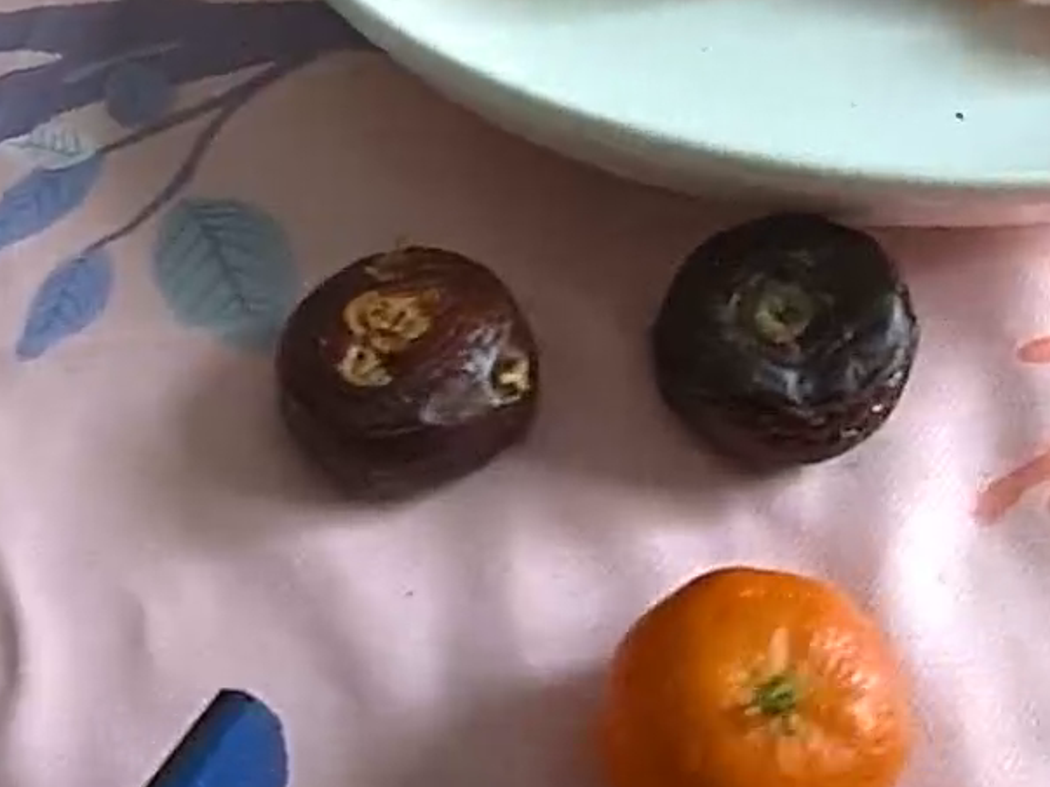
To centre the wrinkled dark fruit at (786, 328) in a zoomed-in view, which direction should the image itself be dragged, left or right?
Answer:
left
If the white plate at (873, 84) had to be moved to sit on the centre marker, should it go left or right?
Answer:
left
